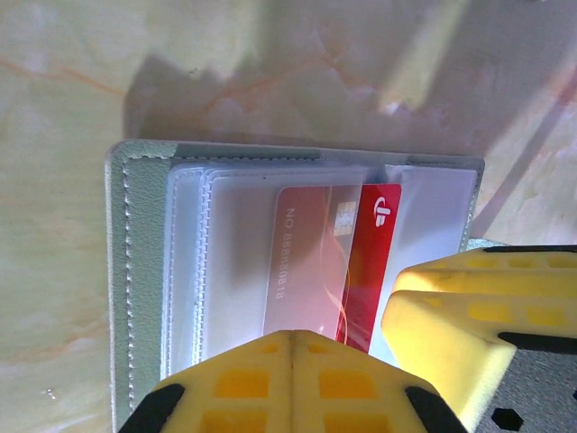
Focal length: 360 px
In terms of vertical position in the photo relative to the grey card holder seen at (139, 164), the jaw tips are further down.
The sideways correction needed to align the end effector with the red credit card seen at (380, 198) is 2.9 cm to the right.
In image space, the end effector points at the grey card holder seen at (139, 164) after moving up.
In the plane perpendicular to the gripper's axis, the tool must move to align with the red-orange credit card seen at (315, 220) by 0.7 cm to the right and 1.9 cm up.
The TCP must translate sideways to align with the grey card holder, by 3.3 cm to the left.
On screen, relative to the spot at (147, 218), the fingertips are lower.
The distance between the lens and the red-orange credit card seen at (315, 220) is 10.7 cm.
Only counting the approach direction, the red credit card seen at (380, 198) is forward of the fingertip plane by 3.9 cm.
